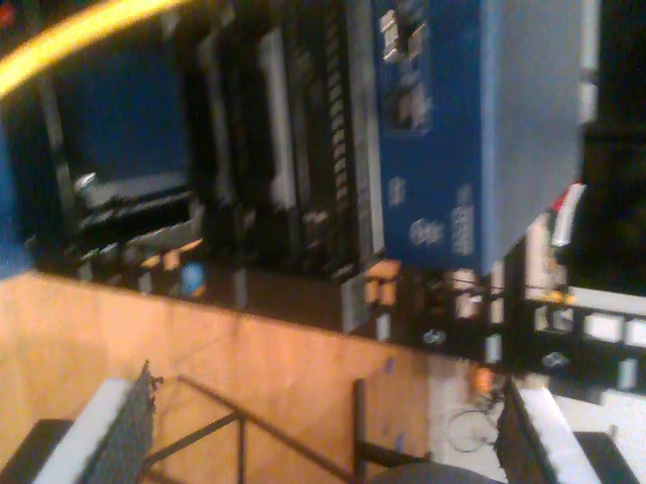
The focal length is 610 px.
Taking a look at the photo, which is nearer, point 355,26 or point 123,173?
point 355,26

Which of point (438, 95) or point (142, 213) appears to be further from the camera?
point (142, 213)

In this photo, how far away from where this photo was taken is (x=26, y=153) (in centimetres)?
29.7

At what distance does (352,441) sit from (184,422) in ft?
3.060

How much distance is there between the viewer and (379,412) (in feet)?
7.606

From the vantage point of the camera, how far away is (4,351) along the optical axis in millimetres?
906

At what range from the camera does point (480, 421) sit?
9.184 feet

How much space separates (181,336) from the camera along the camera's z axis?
4.197 feet

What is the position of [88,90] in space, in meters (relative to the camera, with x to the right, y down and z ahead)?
(-0.124, -0.077, 0.318)

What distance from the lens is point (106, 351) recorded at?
1080 mm

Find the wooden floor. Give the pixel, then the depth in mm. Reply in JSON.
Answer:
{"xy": [122, 334], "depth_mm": 1115}

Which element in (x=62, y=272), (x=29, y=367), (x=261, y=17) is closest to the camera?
(x=261, y=17)

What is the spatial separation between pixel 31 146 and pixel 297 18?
5.96 inches

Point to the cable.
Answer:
(71,34)

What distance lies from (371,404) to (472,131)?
213.5 centimetres

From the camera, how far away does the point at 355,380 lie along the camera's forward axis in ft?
6.801

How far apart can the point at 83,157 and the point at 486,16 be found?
217 mm

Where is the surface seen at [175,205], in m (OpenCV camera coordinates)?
(-0.097, -0.022, 0.384)

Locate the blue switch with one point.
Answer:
(474, 132)

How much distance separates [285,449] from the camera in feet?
5.771
